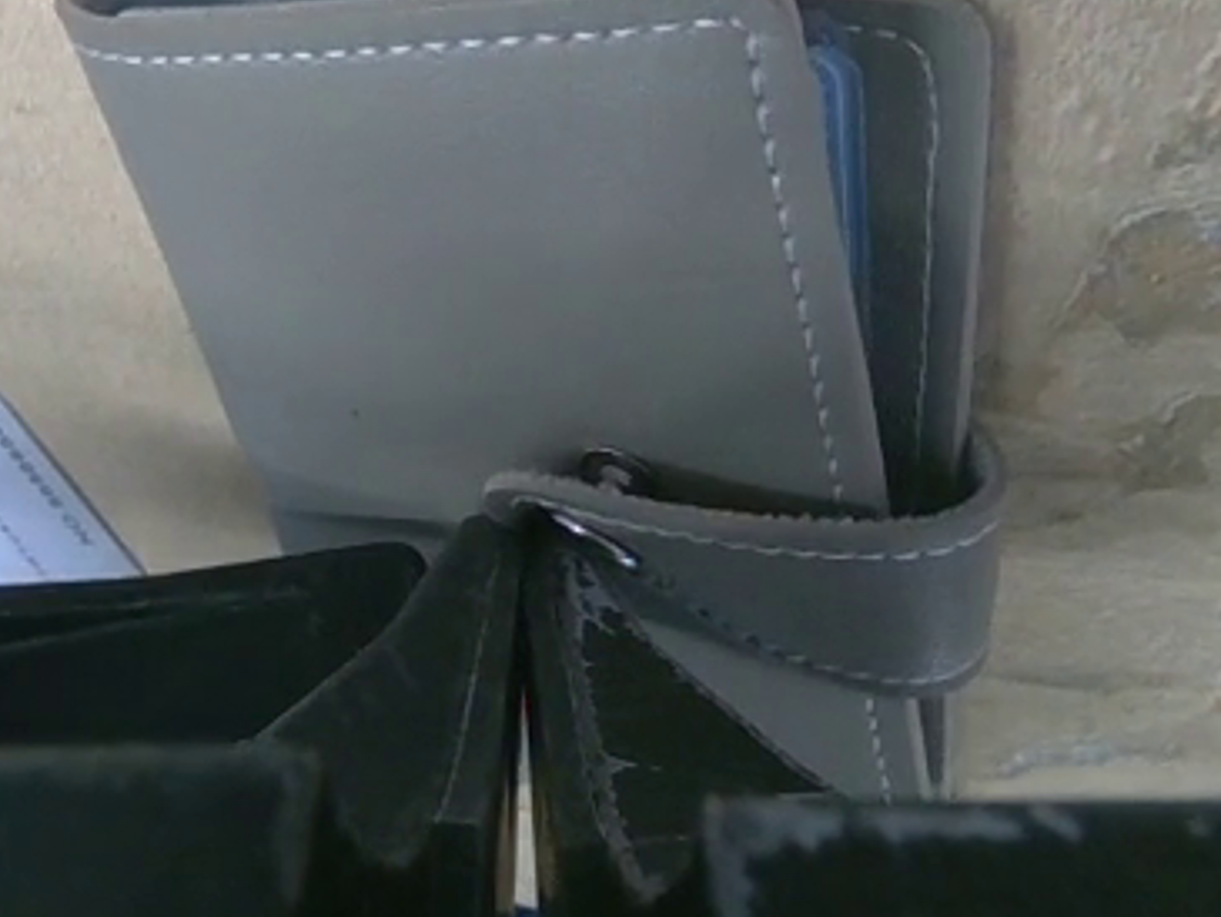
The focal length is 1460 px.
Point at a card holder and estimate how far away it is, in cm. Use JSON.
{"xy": [473, 158], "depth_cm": 11.7}
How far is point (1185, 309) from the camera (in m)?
0.117
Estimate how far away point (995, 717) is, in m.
0.156
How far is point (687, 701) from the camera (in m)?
0.093
